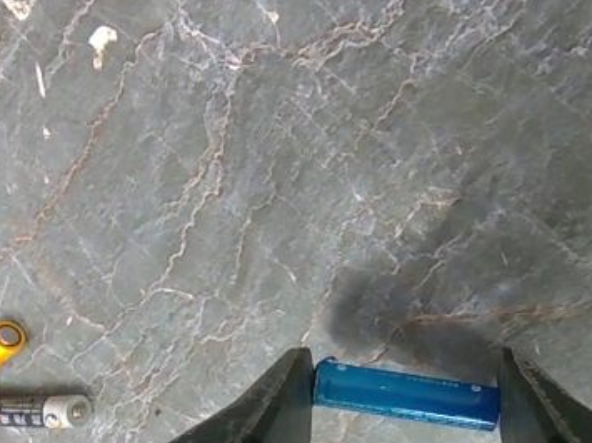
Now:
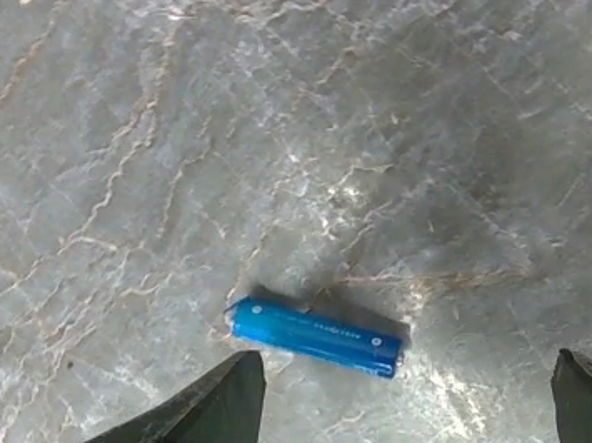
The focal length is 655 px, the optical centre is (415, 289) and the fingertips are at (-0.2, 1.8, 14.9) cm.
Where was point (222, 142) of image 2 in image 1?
[287, 186]
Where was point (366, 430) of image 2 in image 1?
out of view
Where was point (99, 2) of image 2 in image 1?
[163, 59]
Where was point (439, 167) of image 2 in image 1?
[509, 196]
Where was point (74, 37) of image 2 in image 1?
[143, 95]
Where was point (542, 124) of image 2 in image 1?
out of view
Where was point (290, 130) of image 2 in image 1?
[354, 169]
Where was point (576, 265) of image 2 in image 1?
out of view
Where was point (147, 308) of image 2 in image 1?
[226, 355]
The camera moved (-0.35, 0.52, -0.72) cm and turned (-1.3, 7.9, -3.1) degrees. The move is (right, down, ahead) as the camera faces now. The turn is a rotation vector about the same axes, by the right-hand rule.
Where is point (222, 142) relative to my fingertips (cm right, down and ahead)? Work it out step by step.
In image 1: (287, 186)
Lens distortion: small
Corrected for the turn = (287, 186) rotated by (1.3, -7.9, 3.1) degrees = (196, 157)
Shift in x = 196 − 222 = -26 px
Pixels from centre = 196 − 415 = -219 px
Depth = (focal length × move right − pixels from centre × move ahead) ÷ shift = (655 × (-0.35) − (-219) × (-0.72)) ÷ (-26) = (-229.25 − 157.68) ÷ (-26) = -386.93 ÷ (-26) = 14.9 cm
Right of the camera = (x − centre x) × depth ÷ focal length = (222 − 415) × 14.9 ÷ 655 = -4.4 cm
Down from the camera = (y − centre y) × depth ÷ focal length = (142 − 289) × 14.9 ÷ 655 = -3.3 cm
Offset = (right, down, depth) − fingertips = (-4.4, -3.3, 14.9) − (-0.2, 1.8, 14.9) = (-4.2, -5.1, 0.0) cm
Between the fingers? no
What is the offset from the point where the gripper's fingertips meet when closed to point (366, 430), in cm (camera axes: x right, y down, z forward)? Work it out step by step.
In image 1: out of view, so can't triangulate
Depth ≈ 17.5 cm
Right of the camera = (x − centre x) × depth ÷ focal length = (366 − 415) × 17.5 ÷ 655 = -1.3 cm
Down from the camera = (y − centre y) × depth ÷ focal length = (430 − 289) × 17.5 ÷ 655 = 3.8 cm
Offset = (right, down, depth) − fingertips = (-1.3, 3.8, 17.5) − (-0.2, 1.8, 14.9) = (-1.1, 2.0, 2.6) cm
Between the fingers? no
